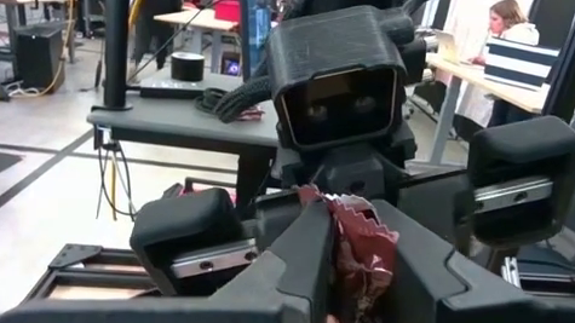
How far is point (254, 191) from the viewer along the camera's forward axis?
37.73 inches

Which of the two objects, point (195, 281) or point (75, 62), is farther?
point (75, 62)

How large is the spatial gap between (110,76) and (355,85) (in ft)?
3.029

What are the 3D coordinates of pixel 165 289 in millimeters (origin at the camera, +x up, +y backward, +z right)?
(-53, -168, -51)

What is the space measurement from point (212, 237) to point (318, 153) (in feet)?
0.185

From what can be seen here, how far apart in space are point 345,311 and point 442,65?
2989mm

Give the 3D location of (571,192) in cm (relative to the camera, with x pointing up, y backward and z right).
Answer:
(-1.4, -16.1, 12.3)

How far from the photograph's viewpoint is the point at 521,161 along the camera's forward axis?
0.485 feet

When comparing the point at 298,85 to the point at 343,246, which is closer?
the point at 343,246

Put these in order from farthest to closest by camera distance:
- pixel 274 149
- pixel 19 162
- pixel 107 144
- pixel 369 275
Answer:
pixel 19 162 > pixel 107 144 > pixel 274 149 > pixel 369 275

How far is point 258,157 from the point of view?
933 millimetres

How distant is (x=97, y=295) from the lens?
617mm

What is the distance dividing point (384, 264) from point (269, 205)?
81mm

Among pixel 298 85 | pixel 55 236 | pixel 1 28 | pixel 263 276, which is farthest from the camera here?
pixel 1 28

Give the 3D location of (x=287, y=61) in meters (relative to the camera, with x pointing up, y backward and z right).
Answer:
(0.036, -0.139, 0.000)

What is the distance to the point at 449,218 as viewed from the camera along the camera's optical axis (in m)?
0.150

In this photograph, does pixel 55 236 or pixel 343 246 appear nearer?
pixel 343 246

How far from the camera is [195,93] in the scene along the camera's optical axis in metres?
1.105

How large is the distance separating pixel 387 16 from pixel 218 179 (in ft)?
9.087

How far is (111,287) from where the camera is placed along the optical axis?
2.085ft

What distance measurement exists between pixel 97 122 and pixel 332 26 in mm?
900

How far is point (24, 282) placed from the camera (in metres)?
1.790

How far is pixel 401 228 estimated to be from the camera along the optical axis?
85mm
